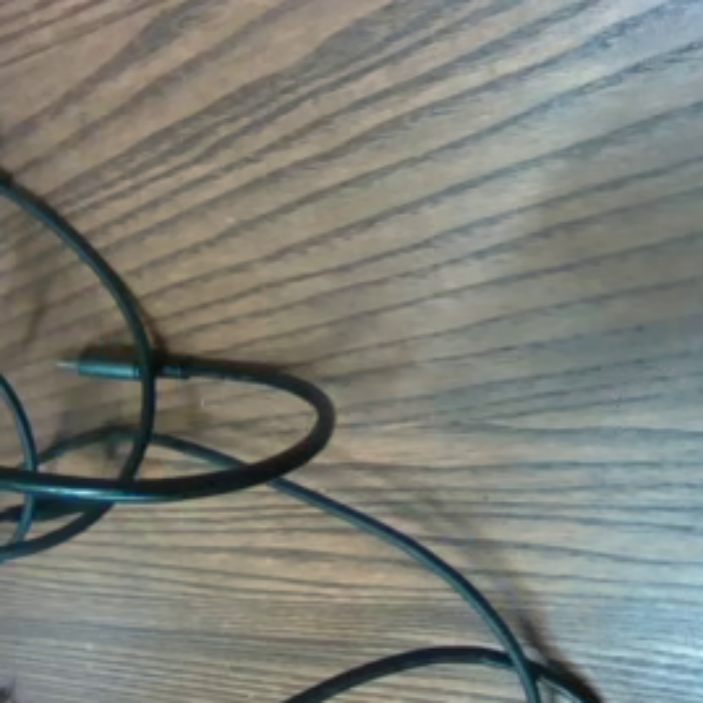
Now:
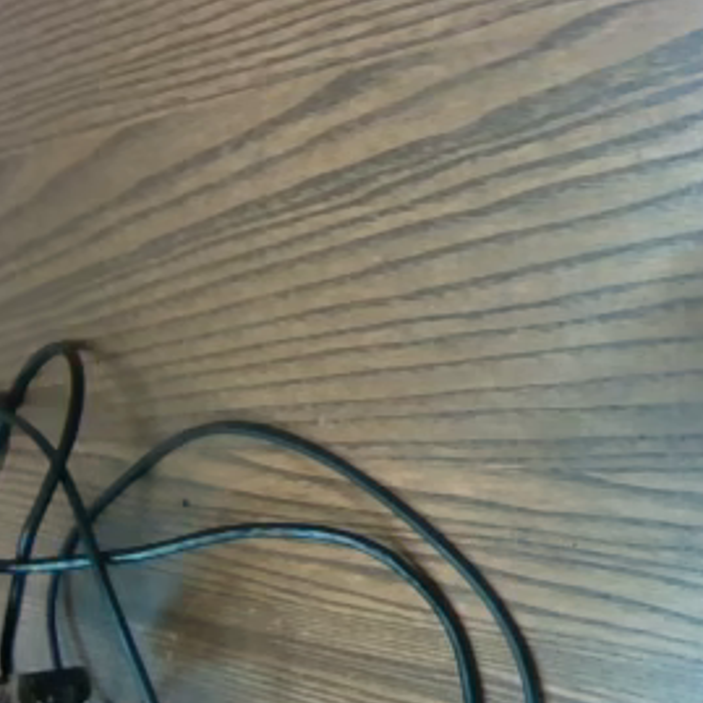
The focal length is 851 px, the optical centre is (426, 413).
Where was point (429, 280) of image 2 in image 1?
[290, 237]
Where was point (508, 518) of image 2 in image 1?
[413, 480]
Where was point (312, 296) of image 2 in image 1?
[168, 270]
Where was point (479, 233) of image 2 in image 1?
[335, 178]
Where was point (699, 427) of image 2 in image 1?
[596, 358]
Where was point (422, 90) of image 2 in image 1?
[246, 24]
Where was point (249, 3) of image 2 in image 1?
out of view
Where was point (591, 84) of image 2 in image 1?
out of view
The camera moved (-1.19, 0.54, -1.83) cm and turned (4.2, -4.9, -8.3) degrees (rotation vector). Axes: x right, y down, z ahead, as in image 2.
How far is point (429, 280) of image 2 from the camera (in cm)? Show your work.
Match in image 1: (290, 237)
Lens distortion: small
Without the rotation = (290, 237) rotated by (-4.2, 4.9, 8.3) degrees = (387, 290)
Disparity in x = 387 - 429 = -42 px
Pixels from centre = 387 - 426 = -39 px
Depth = (focal length * move right - pixels from centre * move ahead) / disparity = (851 * (-1.19) - (-39) * (-1.83)) / (-42) = (-1012.69 - 71.37) / (-42) = -1084.06 / (-42) = 25.8 cm
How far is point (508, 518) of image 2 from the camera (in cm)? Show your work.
Match in image 1: (413, 480)
Lens distortion: small
Without the rotation = (413, 480) rotated by (-4.2, 4.9, 8.3) degrees = (472, 546)
Disparity in x = 472 - 508 = -36 px
Pixels from centre = 472 - 426 = 46 px
Depth = (focal length * move right - pixels from centre * move ahead) / disparity = (851 * (-1.19) - 46 * (-1.83)) / (-36) = (-1012.69 - (-84.18)) / (-36) = -928.51 / (-36) = 25.8 cm
